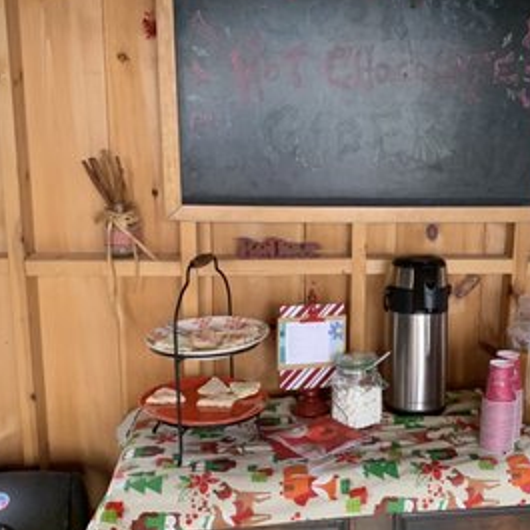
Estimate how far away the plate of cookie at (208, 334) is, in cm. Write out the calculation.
Edge pixels: (147, 336), (267, 336)
True size ≈ 28.2 cm
Size in the image = 267 - 147 = 120 px
Focal length ≈ 800 px
Distance = focal length * true size / size in the image = 800 * 28.2 / 120 = 188.0 cm
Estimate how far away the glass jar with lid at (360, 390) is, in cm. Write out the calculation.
Edge pixels: (357, 352), (357, 429)
True size ≈ 18.5 cm
Size in the image = 429 - 352 = 77 px
Distance = focal length * true size / size in the image = 800 * 18.5 / 77 = 192.2 cm
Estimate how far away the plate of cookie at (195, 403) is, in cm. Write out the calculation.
Edge pixels: (140, 403), (265, 398)
True size ≈ 29.5 cm
Size in the image = sqrt((265 - 140)^2 + (403 - 398)^2) = 125 px
Distance = focal length * true size / size in the image = 800 * 29.5 / 125 = 188.8 cm
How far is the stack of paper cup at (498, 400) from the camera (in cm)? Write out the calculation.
Edge pixels: (500, 357), (495, 456)
True size ≈ 22.4 cm
Size in the image = sqrt((500 - 495)^2 + (456 - 357)^2) = 99 px
Distance = focal length * true size / size in the image = 800 * 22.4 / 99 = 181.0 cm
